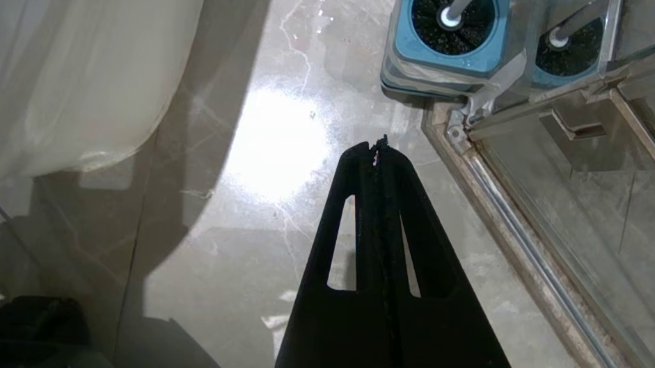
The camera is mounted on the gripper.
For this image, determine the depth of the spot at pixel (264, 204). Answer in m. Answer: 0.574 m
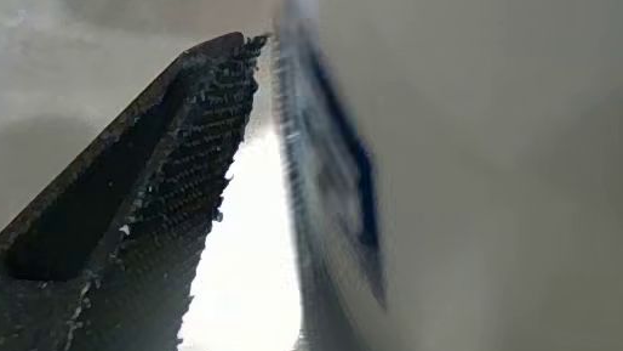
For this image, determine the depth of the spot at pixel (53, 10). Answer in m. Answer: 0.315 m
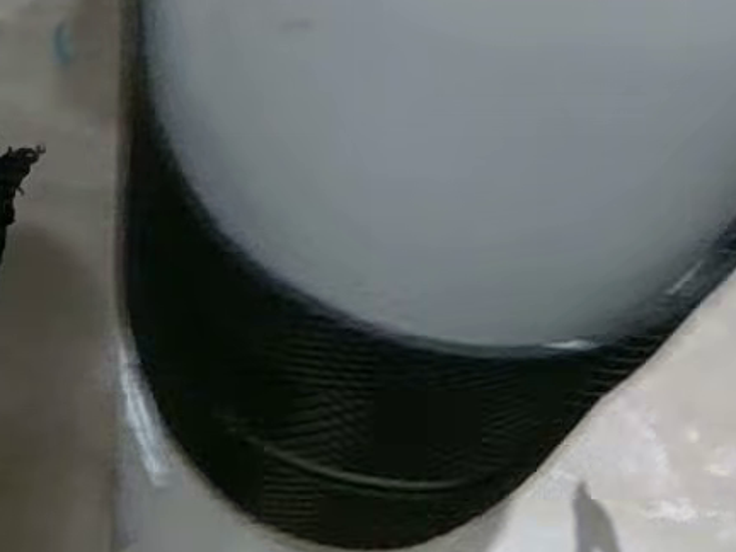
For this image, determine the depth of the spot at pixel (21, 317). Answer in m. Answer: 0.278 m
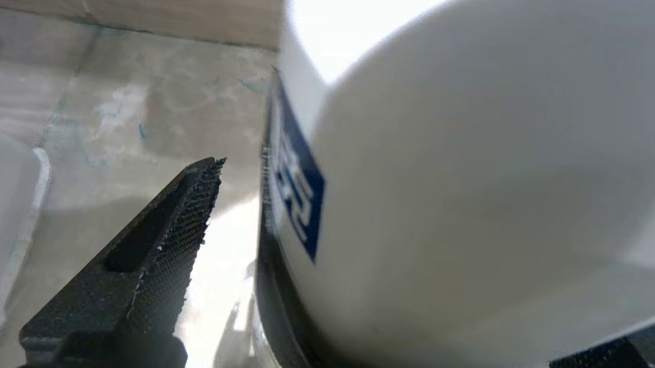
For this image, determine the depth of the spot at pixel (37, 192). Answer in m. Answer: 0.251 m
